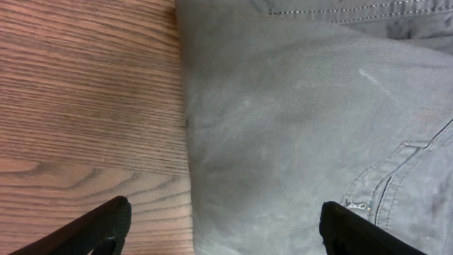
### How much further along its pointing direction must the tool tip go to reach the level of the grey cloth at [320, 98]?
About 9.5 centimeters

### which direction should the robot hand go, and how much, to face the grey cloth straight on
Right 7.1 centimeters, up 1.6 centimeters

